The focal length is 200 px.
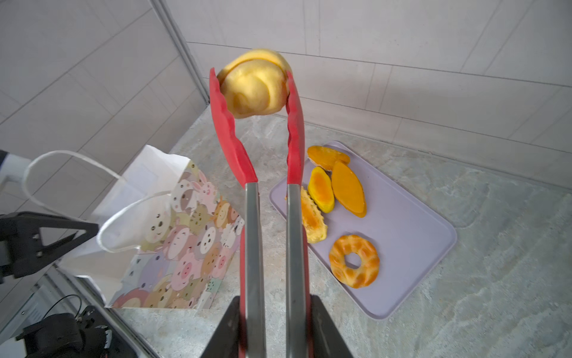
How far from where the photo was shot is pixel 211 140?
72.4cm

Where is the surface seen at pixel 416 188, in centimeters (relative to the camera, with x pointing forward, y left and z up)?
(50.6, -35.5, 1.1)

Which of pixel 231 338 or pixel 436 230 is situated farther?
pixel 436 230

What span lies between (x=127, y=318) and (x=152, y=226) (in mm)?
377

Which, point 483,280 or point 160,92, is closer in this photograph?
point 483,280

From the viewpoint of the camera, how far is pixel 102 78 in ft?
1.862

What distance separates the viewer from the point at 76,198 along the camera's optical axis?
0.603 m

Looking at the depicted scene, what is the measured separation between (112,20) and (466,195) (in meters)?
1.002

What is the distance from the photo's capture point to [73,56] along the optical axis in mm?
508

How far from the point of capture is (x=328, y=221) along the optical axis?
507mm

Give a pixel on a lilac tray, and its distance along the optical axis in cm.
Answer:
(402, 248), 44.7 cm

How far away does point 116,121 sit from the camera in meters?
0.629

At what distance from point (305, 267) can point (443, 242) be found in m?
0.498

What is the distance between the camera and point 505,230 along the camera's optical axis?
0.428m

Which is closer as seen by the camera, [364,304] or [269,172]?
[364,304]

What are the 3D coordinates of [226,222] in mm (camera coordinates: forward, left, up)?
(450, 111, -61)

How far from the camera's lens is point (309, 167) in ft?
1.932

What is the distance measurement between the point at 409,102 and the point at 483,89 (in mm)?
125
